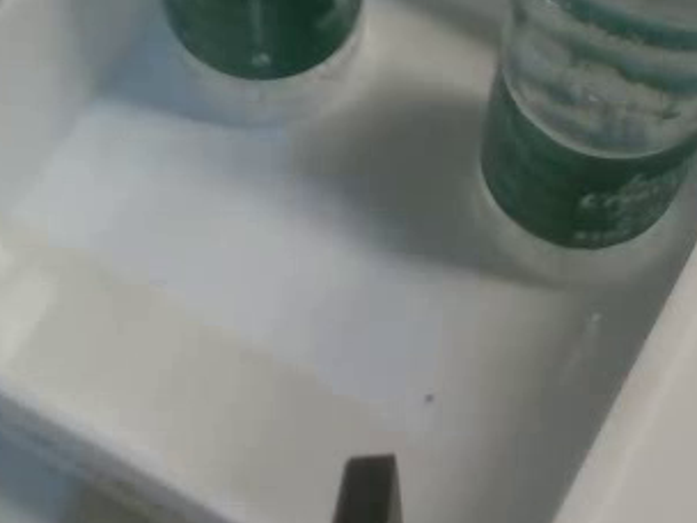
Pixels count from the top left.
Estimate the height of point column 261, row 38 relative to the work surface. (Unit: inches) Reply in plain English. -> Relative to the work surface, the height of point column 261, row 38 is 2.4 inches.
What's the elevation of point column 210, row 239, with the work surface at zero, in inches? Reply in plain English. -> Point column 210, row 239 is 0.0 inches above the work surface.
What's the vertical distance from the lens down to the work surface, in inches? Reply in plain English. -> The camera is 15.9 inches above the work surface.
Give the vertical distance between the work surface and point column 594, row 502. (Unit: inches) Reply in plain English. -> Measured up from the work surface, point column 594, row 502 is at 3.0 inches.
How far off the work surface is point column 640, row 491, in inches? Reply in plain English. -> Point column 640, row 491 is 3.0 inches above the work surface.
